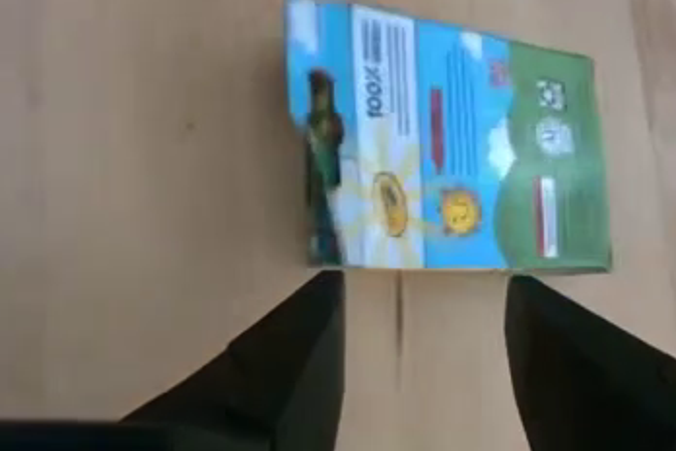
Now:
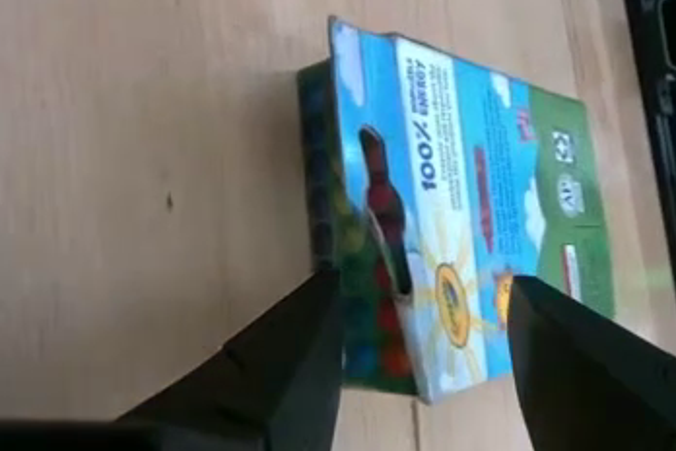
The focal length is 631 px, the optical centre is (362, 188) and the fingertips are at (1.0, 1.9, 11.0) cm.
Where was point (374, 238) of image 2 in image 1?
[309, 147]
